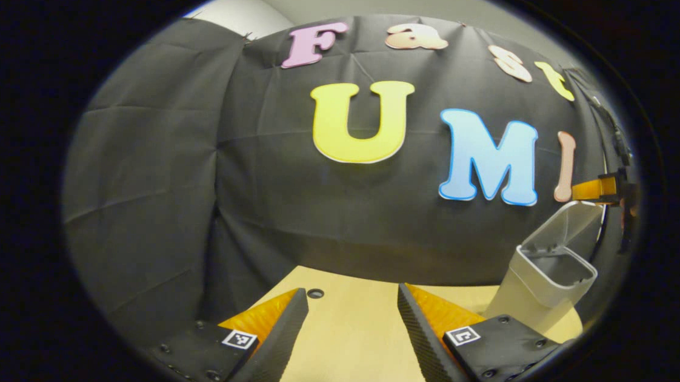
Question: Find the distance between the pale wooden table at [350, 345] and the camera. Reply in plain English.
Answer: Roughly 0.319 m.

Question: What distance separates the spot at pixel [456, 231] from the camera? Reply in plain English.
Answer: Maybe 0.527 m.

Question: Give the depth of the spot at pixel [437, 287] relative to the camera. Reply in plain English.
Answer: About 0.550 m.

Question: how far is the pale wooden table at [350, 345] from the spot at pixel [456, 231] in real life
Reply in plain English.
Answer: Looks like 0.495 m.

